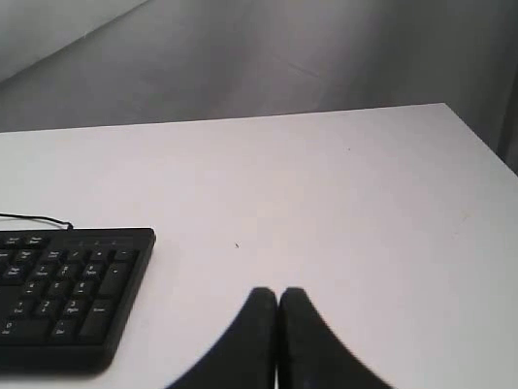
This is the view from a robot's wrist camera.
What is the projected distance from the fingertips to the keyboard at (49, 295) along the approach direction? Still 18.6 cm.
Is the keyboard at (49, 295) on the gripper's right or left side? Easy: left.
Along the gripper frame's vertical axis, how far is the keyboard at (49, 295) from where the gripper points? Go 9.2 cm down.
